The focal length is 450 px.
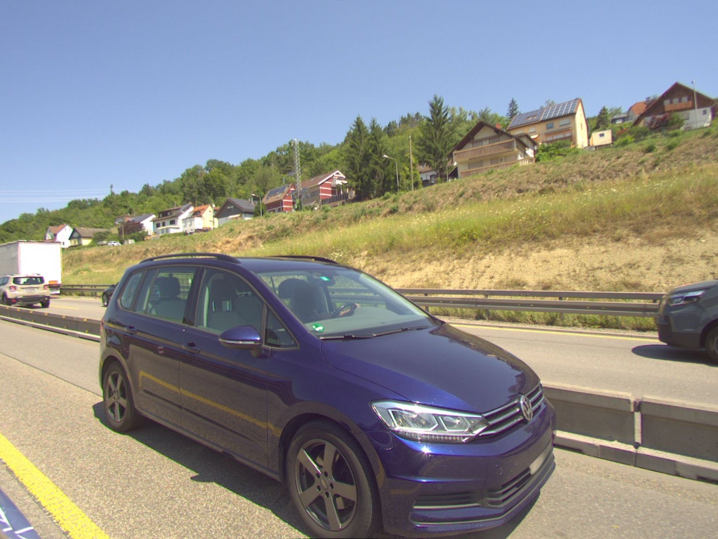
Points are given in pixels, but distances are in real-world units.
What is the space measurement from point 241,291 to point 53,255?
32526mm

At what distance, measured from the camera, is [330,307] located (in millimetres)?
4508

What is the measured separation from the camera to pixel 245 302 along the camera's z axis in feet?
15.5

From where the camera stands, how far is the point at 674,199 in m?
16.9

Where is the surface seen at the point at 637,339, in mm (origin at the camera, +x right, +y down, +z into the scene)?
(5722, 1402, 9462)

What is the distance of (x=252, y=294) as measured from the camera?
4.90 meters

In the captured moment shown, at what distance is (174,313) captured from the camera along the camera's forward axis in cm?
452

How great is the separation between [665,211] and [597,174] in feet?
62.3

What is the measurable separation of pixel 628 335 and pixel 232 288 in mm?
8890

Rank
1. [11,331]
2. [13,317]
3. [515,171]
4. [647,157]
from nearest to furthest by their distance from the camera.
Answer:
[11,331] < [13,317] < [647,157] < [515,171]

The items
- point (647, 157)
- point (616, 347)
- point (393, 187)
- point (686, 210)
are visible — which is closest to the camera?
point (616, 347)

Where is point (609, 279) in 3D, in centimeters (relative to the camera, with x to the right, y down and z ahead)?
(819, 32, 1501)

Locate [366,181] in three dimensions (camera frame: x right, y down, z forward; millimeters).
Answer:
(1030, -12938, 67806)

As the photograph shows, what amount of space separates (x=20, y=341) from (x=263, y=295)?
8940 millimetres

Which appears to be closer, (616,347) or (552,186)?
(616,347)

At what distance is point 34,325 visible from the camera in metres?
13.0

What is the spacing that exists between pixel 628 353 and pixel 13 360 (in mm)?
10890

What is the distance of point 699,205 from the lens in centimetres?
1601

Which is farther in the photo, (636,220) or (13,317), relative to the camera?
(636,220)

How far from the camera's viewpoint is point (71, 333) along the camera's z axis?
11.0m

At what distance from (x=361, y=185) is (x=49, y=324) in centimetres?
5857

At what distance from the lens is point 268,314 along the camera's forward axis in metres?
4.83

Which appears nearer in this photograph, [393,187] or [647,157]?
[647,157]
